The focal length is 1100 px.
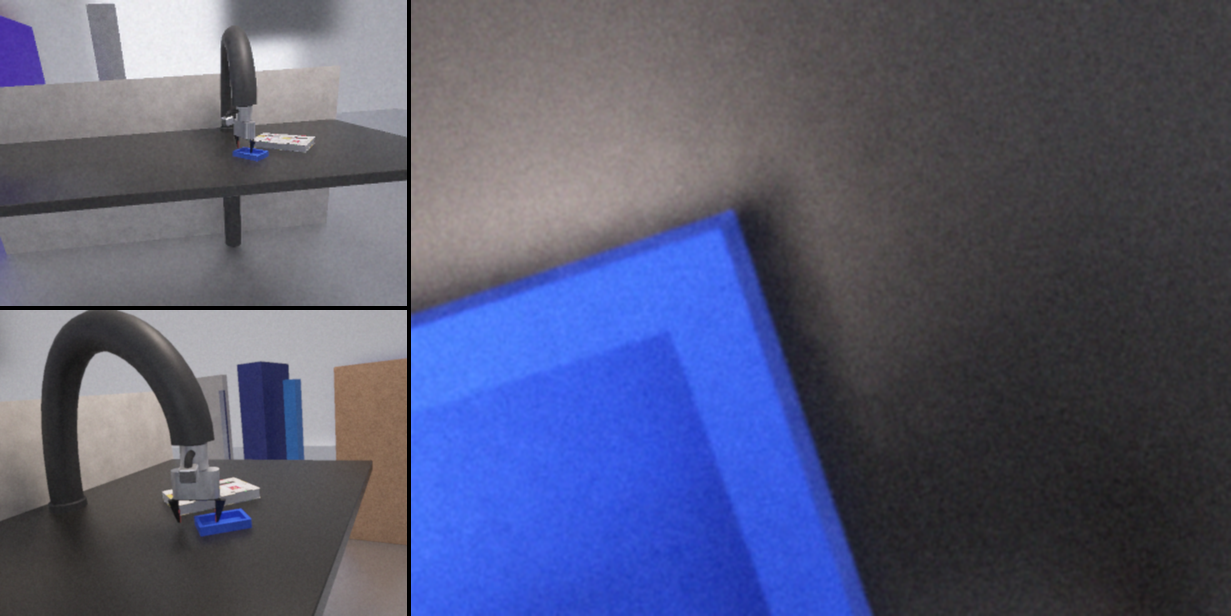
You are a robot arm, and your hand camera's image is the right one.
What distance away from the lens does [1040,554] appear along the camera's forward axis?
0.11 metres

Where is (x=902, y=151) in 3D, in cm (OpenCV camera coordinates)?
(0.7, -1.4, 9.9)

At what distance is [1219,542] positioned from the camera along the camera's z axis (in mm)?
106

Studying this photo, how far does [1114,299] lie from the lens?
102 millimetres

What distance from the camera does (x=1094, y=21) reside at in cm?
9.7

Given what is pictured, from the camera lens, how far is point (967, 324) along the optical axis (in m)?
0.10

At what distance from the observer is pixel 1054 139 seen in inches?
3.90

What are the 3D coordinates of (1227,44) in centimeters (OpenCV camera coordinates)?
(3.6, -2.4, 9.8)

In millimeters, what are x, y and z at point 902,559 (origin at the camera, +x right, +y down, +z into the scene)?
(8, 24, 106)

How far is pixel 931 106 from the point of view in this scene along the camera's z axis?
98mm

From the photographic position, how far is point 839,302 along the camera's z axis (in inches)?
4.00

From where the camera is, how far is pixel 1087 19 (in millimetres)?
97
